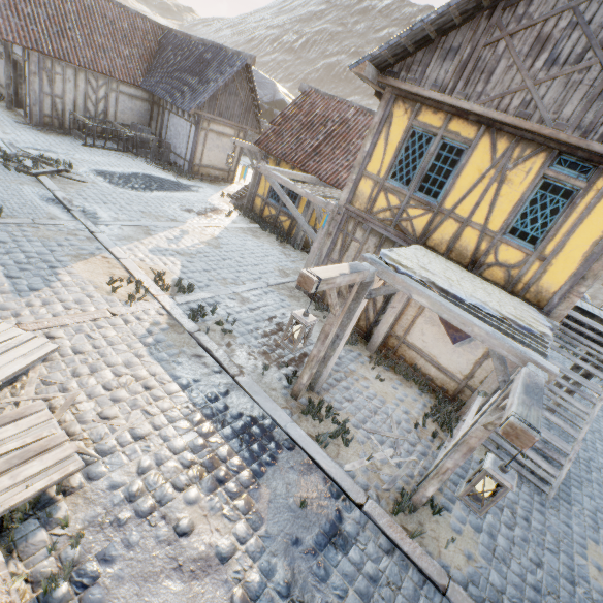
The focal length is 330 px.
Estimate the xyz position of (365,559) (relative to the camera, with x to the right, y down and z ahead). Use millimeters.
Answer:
(864, 3499, 4403)

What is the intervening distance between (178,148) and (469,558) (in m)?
19.6

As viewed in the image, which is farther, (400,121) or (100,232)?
(100,232)

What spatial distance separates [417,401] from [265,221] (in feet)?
34.1

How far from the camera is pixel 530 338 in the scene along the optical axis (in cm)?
519

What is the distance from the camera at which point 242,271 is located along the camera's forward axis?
1042 centimetres

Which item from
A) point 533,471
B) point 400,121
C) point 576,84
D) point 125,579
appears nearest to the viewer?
point 125,579

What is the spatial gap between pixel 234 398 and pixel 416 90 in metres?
7.53

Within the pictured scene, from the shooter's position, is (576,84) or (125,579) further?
(576,84)

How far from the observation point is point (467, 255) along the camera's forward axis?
751 centimetres

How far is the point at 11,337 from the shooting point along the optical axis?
5.28 m

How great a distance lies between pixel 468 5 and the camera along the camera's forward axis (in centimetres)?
624

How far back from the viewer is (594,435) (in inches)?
378

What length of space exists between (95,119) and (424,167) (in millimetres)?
16427

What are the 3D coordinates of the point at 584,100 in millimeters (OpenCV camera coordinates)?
(4946, -3497, 5752)

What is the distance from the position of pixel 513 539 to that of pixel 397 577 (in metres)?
2.64

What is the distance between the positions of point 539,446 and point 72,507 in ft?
28.4

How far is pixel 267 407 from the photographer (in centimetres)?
599

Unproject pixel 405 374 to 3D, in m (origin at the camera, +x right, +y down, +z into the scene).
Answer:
(2.71, 1.90, 8.54)

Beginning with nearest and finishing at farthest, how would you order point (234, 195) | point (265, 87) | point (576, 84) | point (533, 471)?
point (576, 84)
point (533, 471)
point (234, 195)
point (265, 87)

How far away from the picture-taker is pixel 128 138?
16470mm

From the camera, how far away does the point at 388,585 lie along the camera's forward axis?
4.22 meters

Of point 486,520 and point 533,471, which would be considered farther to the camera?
point 533,471
